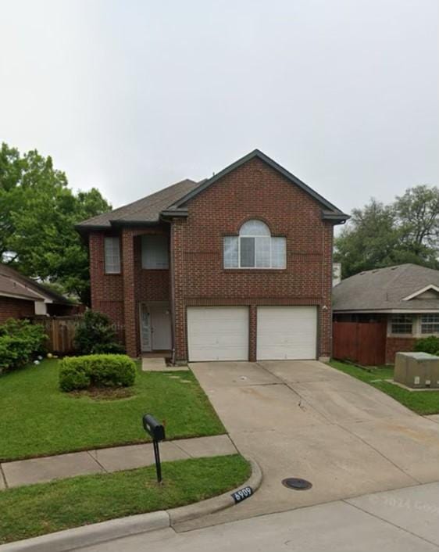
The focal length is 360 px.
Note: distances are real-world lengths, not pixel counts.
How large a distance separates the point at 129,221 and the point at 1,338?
592cm

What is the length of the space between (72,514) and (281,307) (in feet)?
35.6

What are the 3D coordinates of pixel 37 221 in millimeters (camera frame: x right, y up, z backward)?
(-10910, 3247, -21656)

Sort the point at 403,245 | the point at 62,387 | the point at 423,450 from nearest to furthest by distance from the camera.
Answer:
the point at 423,450, the point at 62,387, the point at 403,245

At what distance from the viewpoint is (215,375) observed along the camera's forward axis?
11.1 m

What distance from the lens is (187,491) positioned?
14.3ft

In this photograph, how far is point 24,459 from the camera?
17.6 ft

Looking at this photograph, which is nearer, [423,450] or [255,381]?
[423,450]

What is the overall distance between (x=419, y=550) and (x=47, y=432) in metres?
5.63

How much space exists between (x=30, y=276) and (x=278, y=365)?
19.8 meters

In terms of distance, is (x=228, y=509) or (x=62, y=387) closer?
(x=228, y=509)

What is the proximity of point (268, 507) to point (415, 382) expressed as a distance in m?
7.48

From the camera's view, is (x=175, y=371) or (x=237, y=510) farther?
(x=175, y=371)

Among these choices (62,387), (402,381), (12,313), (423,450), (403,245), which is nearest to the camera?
(423,450)

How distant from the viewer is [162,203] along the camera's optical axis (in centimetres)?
1644

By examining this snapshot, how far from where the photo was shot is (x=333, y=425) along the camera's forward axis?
7328 mm

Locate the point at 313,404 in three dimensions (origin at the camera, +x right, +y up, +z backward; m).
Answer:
(2.23, -3.04, -8.57)

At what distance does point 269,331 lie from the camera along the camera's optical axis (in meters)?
13.7

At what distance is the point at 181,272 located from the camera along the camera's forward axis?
43.1ft

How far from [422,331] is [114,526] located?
14.7 m

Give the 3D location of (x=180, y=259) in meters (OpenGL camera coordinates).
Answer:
(-1.43, 0.61, -13.12)

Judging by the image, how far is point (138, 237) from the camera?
604 inches

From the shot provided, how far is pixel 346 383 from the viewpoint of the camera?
1046cm
